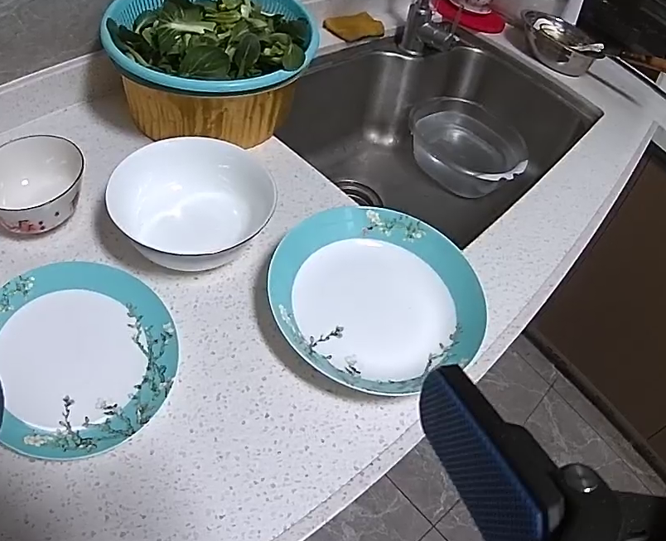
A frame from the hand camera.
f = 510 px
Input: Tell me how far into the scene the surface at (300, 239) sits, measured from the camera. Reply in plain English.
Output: It's roughly 19.8 inches from the lens.
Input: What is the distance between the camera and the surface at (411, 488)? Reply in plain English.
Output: The surface at (411, 488) sits about 47.3 inches away.
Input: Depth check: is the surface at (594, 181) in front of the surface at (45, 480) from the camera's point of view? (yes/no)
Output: No
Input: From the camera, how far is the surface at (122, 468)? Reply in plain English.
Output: It's 13.4 inches away.
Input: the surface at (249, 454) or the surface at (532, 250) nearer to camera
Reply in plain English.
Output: The surface at (249, 454) is closest.
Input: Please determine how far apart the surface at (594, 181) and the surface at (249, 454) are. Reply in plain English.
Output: They're about 25.8 inches apart.
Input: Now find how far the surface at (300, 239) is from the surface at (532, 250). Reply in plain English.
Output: I'd say 11.5 inches.
